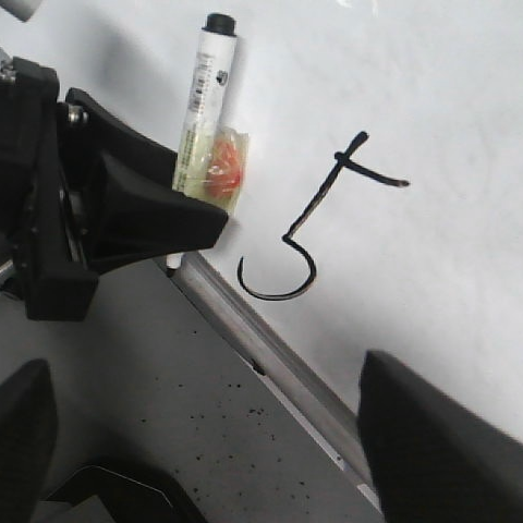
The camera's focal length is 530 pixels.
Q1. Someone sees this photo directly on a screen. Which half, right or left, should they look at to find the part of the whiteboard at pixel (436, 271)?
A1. right

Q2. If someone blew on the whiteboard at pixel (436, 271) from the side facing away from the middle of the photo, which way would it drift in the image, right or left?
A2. left

